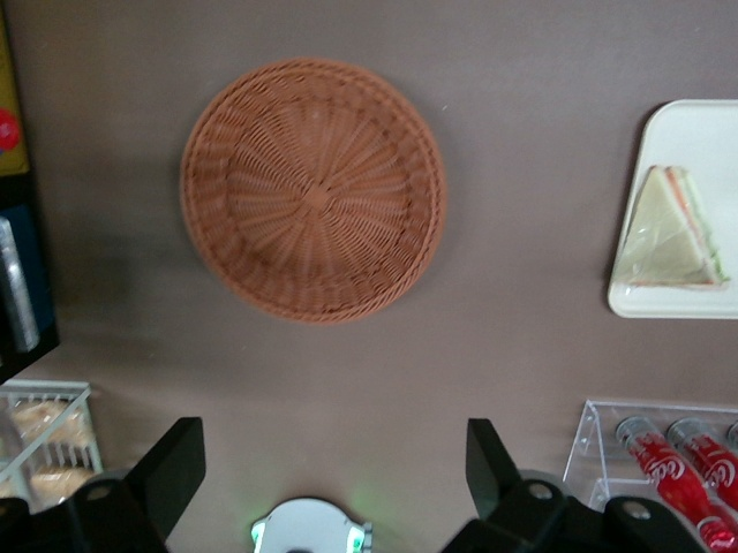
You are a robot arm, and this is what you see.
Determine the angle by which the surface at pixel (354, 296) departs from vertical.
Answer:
approx. 34 deg
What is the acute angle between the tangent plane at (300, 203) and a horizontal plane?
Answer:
approx. 0 deg
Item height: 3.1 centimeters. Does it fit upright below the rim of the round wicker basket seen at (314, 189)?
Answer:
yes
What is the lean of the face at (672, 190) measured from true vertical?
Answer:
approx. 85 deg
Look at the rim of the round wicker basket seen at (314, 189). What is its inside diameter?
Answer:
approx. 27.6 centimeters
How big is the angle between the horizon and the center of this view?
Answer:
approx. 69 deg
